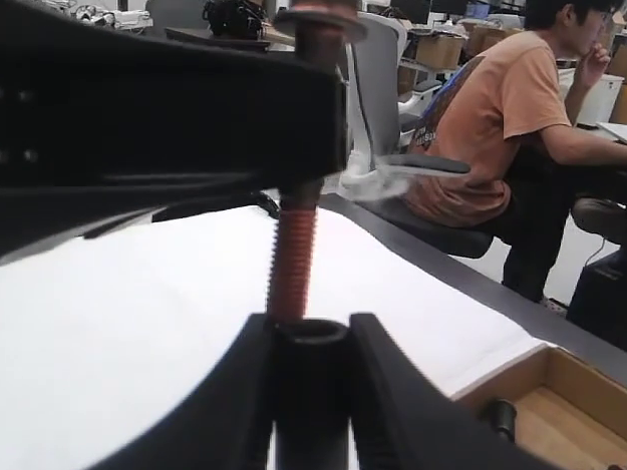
What's the camera's distance to the sleeve at 311,396?
Answer: 0.10 meters
Do you think the spot at pixel 477,13 or the spot at pixel 568,38 is closer to the camera?
Answer: the spot at pixel 568,38
At what distance from the camera does the spot at pixel 58,436 appear?
Answer: 0.36 meters
Find the depth of the spot at pixel 471,161.
Answer: 1.41 meters
Can you tell me which is farther away, the spot at pixel 475,239 or the spot at pixel 563,460?
Answer: the spot at pixel 475,239
Estimate the camera's range to the spot at pixel 476,229.
Answer: 1.53 meters
